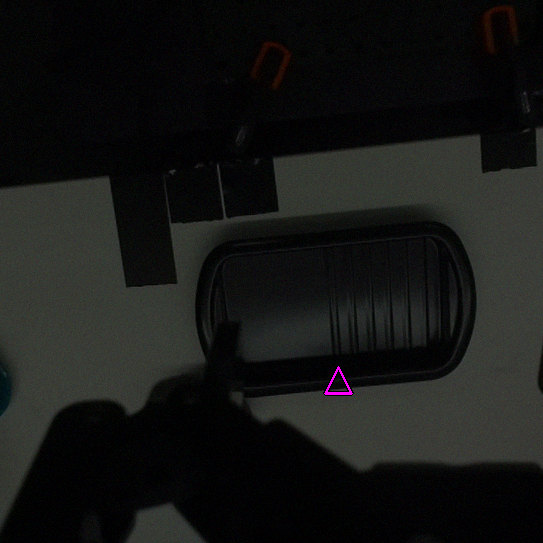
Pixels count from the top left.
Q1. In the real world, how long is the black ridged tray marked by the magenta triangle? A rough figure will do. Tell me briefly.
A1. Approximately 10 in.

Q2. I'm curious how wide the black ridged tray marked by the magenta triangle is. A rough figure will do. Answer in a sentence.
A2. It measures about 6 in.

